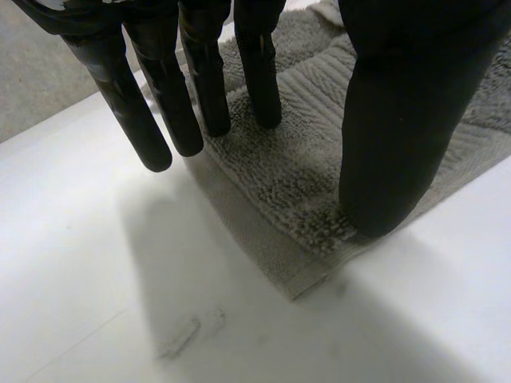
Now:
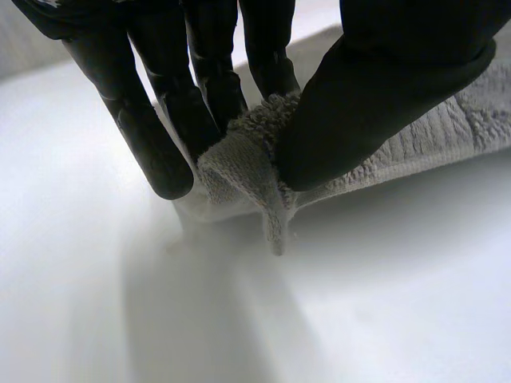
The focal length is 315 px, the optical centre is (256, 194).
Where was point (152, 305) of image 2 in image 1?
out of view
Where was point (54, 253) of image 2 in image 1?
out of view
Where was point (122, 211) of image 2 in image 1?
[76, 290]
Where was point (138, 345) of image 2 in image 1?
out of view
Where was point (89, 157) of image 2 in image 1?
[33, 220]
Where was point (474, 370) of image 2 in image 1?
out of view
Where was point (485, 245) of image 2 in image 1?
out of view
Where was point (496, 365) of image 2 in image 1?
out of view
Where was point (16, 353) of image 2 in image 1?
out of view
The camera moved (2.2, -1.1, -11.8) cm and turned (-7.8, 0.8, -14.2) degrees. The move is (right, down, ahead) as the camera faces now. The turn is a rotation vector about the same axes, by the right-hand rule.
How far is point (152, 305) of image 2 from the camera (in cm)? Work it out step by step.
In image 1: out of view, so can't triangulate
Depth: about 20.1 cm
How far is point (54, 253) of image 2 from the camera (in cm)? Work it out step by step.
In image 1: out of view, so can't triangulate
Depth: about 24.6 cm
